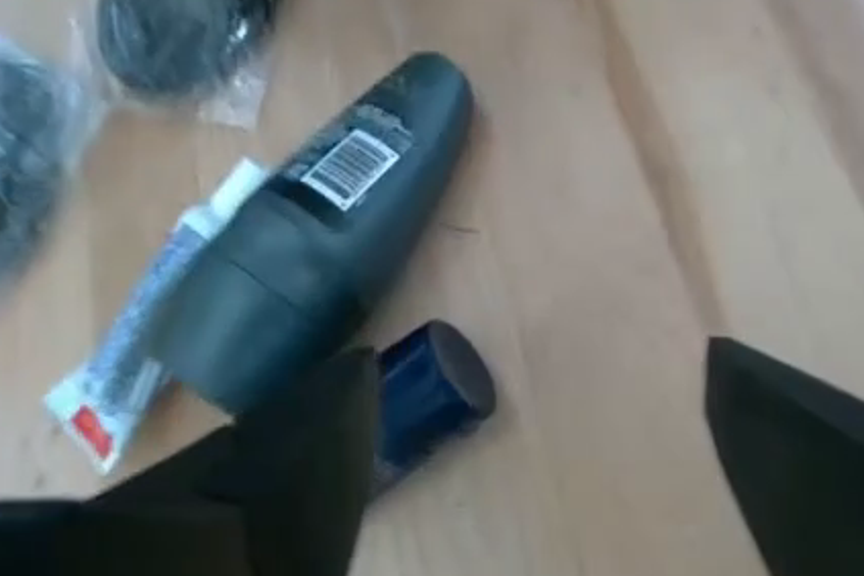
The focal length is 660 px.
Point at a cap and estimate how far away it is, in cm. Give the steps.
Position in the image: (434, 389)
Opposite edges: (382, 352), (443, 441)
Apparent span = √((443 − 382)² + (441 − 352)²) = 108 px
True span ≈ 2.6 cm
Depth = focal length × true span / apparent span = 660 × 2.6 / 108 = 15.9 cm
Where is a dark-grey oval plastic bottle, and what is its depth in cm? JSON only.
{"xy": [313, 225], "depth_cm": 16.7}
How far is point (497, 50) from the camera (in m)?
0.209
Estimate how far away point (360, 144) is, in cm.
17.8
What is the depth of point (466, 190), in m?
0.197
